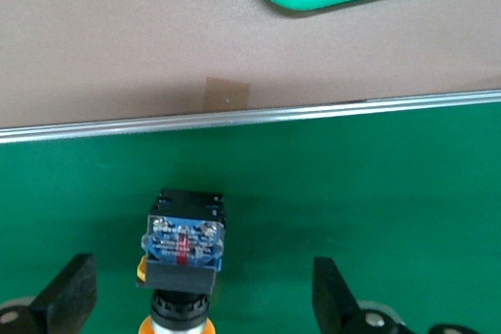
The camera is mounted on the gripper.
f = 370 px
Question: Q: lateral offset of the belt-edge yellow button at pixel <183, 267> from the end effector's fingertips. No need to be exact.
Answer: 1 cm left, roughly.

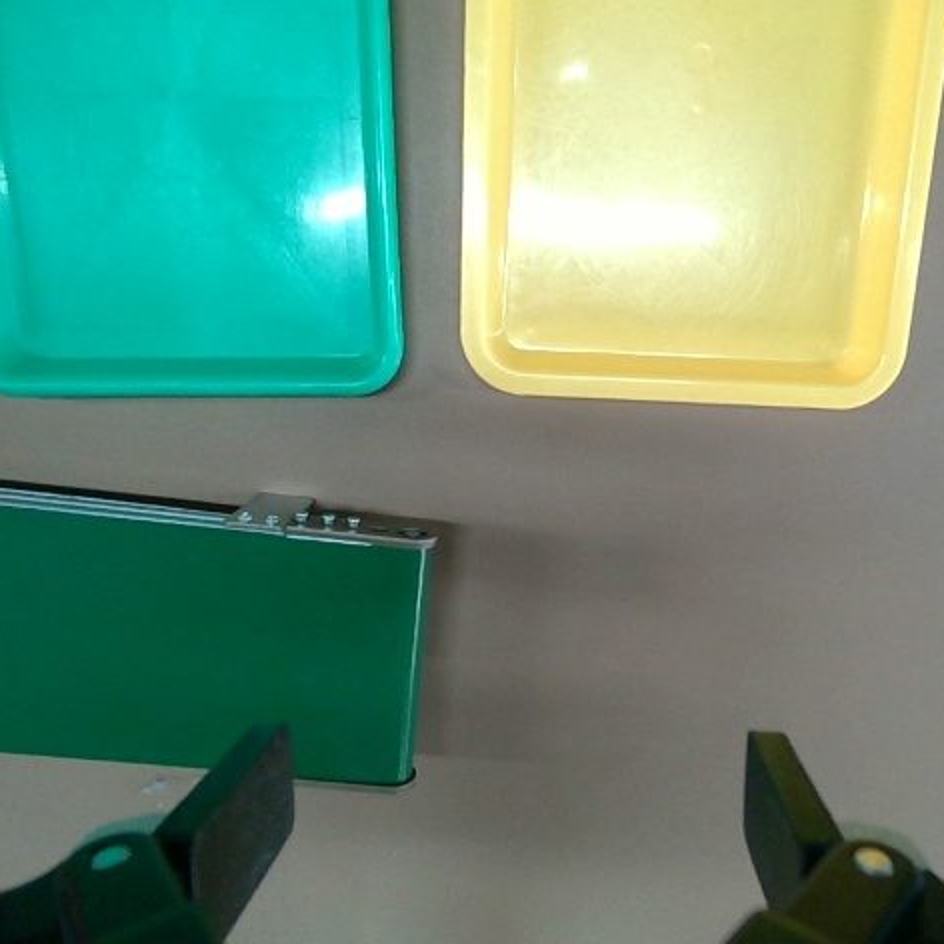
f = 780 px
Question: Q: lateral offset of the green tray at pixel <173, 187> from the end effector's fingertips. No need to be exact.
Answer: 22 cm left, roughly.

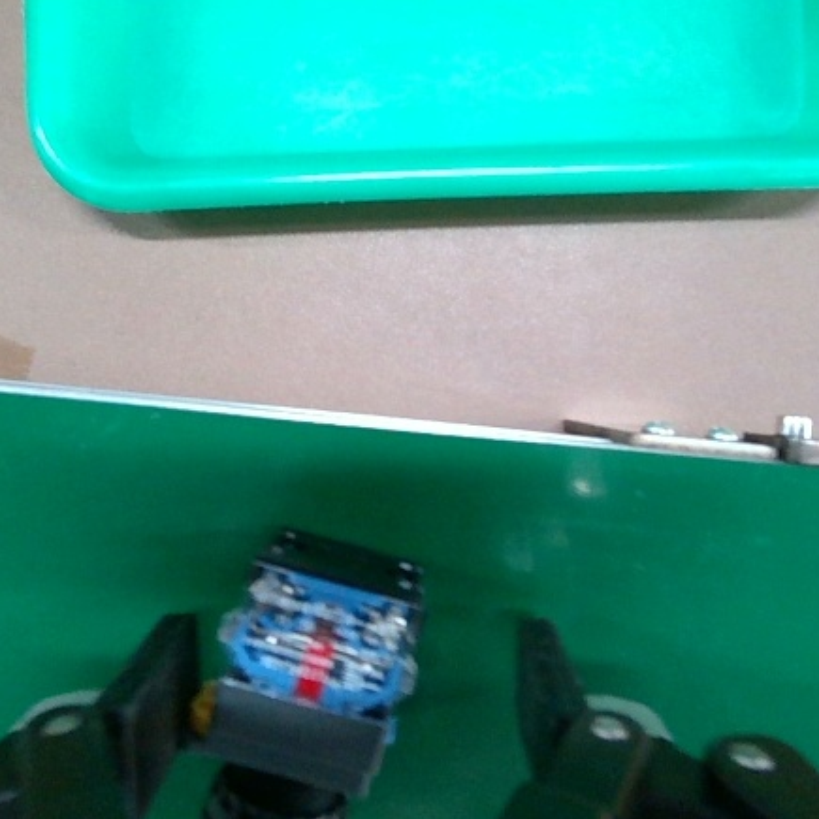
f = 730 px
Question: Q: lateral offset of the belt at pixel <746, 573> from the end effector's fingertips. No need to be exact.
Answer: 8 cm right, roughly.

